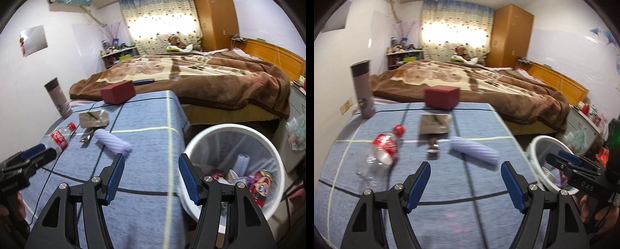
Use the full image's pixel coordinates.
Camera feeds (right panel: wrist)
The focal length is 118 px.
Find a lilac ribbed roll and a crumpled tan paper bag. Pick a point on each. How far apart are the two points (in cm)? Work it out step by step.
Lilac ribbed roll: pixel (474, 149), depth ~ 24.7 cm
Crumpled tan paper bag: pixel (435, 123), depth ~ 27.7 cm
Difference in the image plane ~ 10.8 cm
Depth difference = 27.7 - 24.7 = 3.0 cm
Distance = sqrt(difference in the image plane**2 + depth difference**2) = sqrt(10.8**2 + 3.0**2) = 11.2 cm
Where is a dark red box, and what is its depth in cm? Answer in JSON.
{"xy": [442, 97], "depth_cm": 36.2}
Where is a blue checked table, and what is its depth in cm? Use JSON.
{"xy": [447, 214], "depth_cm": 15.7}
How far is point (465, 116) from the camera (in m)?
0.39
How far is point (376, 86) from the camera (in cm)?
51.0
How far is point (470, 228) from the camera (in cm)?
14.2
